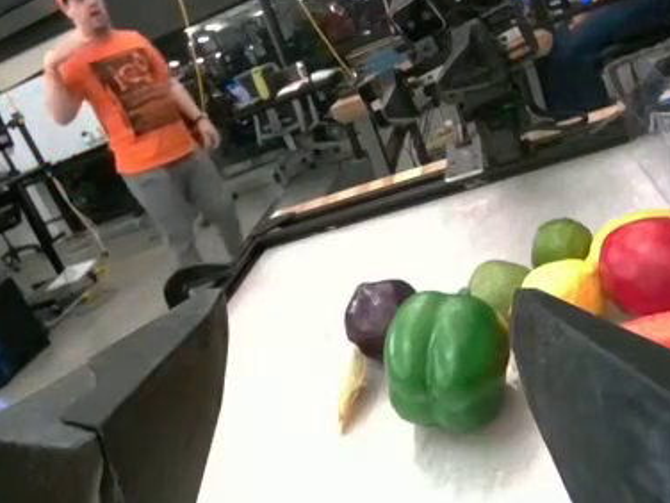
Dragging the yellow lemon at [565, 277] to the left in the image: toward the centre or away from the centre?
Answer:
toward the centre
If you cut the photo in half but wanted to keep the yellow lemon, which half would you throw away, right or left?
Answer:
left
